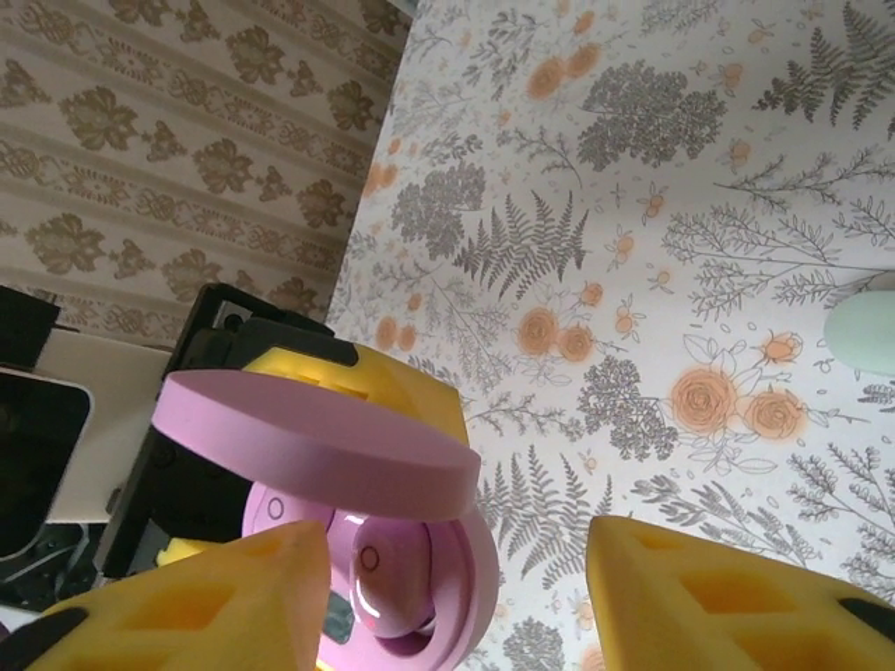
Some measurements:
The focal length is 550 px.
**Question:** How far is the charging case at (318, 450) from the fingertips, broken down into sideways, up-down and forward-back? Roughly is fine.
**Answer:** Left by 0.02m / up by 0.03m / back by 0.01m

**Question:** How far is the small pink rounded earbud at (393, 551) from the fingertips, broken down into sideways, up-down and forward-back? Roughly is fine.
**Answer:** Left by 0.01m / down by 0.00m / forward by 0.00m

